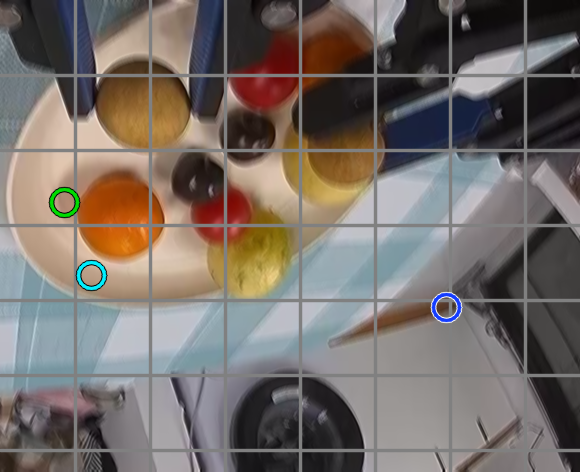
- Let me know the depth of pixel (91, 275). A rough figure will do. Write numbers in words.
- twenty-four centimetres
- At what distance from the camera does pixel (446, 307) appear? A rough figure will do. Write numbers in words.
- two hundred fifty-eight centimetres
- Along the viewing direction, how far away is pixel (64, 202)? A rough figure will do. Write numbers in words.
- twenty-one centimetres
